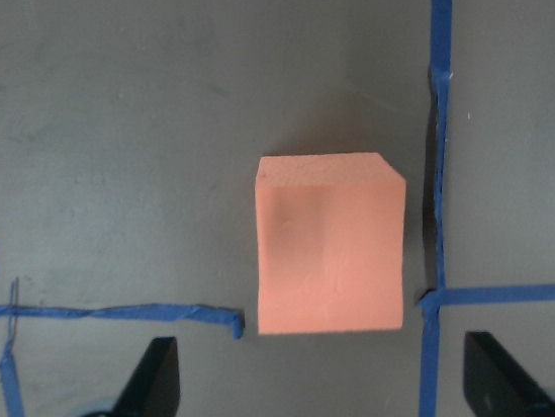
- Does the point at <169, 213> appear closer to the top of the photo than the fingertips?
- Yes
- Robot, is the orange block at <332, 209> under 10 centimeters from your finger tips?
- Yes
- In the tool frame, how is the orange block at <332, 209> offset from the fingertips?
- Right 0.6 centimeters, up 4.3 centimeters and forward 2.3 centimeters
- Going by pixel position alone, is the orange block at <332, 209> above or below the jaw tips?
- Above
